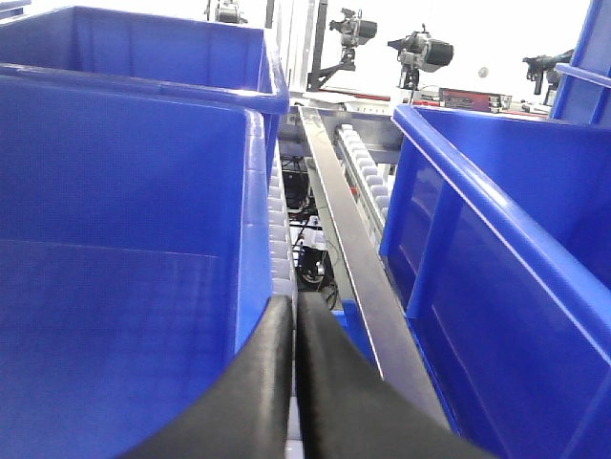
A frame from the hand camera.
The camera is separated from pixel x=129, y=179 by 43.2 centimeters.
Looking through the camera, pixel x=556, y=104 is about 95.1 centimeters away.
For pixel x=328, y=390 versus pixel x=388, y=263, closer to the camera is pixel x=328, y=390.
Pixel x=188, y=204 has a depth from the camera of 44.8 centimeters.
